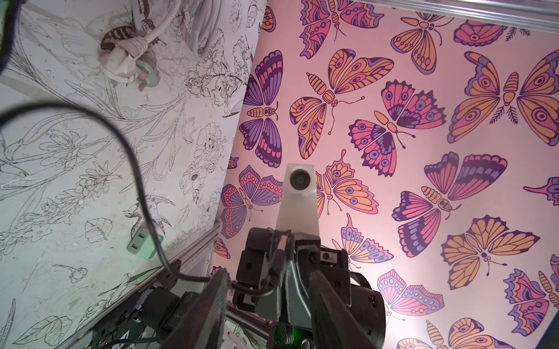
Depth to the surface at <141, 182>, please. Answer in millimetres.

321

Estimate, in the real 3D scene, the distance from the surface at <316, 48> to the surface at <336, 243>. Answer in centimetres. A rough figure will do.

55

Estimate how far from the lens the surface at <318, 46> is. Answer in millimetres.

560

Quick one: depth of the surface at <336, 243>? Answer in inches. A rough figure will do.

24

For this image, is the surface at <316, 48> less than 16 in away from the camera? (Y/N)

N

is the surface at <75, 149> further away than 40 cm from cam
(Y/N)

N

